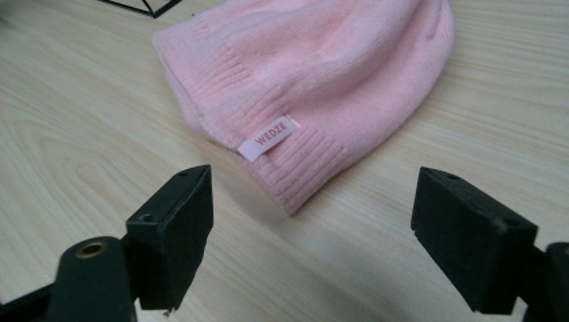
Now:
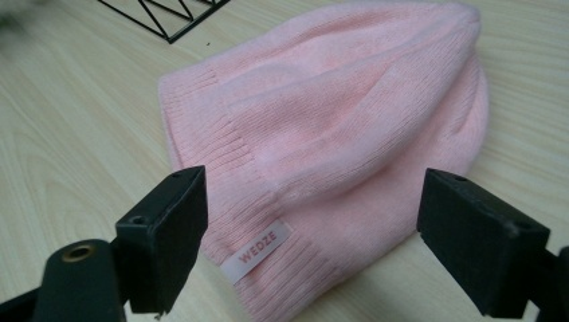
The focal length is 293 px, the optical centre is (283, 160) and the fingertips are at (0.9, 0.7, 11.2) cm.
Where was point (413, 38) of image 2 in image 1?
out of view
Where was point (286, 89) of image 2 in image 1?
[278, 17]
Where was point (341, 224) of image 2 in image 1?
[342, 118]
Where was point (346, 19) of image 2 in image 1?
out of view
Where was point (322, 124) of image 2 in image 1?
[313, 46]
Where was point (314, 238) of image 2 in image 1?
[320, 127]
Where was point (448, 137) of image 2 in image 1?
[424, 42]
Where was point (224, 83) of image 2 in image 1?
[216, 29]
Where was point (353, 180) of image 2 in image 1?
[349, 74]
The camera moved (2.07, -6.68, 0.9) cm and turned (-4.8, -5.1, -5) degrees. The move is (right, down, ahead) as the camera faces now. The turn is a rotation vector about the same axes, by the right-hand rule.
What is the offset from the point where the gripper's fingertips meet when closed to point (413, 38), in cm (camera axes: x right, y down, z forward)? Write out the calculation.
In image 1: out of view, so can't triangulate
Estimated depth ≈ 17.6 cm
Right of the camera = (x - centre x) · depth / focal length = (413 - 283) · 17.6 / 293 = 7.8 cm
Down from the camera = (y - centre y) · depth / focal length = (38 - 160) · 17.6 / 293 = -7.3 cm
Offset = (right, down, depth) - fingertips = (7.8, -7.3, 17.6) - (0.9, 0.7, 11.2) = (6.9, -8.0, 6.4) cm
Between the fingers? no
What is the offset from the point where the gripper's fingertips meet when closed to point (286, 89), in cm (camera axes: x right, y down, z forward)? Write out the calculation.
In image 1: (278, 17)
Lens distortion: small
With the camera's turn undone = (278, 17) rotated by (4.8, 5.1, 5) degrees = (319, -14)
Shift in y = -14 - 89 = -103 px
Pixels from centre = -14 - 160 = -174 px
Depth = (focal length · move down - pixels from centre · move ahead) / shift = (293 · (-6.68) - (-174) · 0.9) / (-103) = (-1957.24 - (-156.6)) / (-103) = -1800.64 / (-103) = 17.5 cm
Right of the camera = (x - centre x) · depth / focal length = (286 - 283) · 17.5 / 293 = 0.2 cm
Down from the camera = (y - centre y) · depth / focal length = (89 - 160) · 17.5 / 293 = -4.2 cm
Offset = (right, down, depth) - fingertips = (0.2, -4.2, 17.5) - (0.9, 0.7, 11.2) = (-0.7, -4.9, 6.3) cm
Between the fingers? no
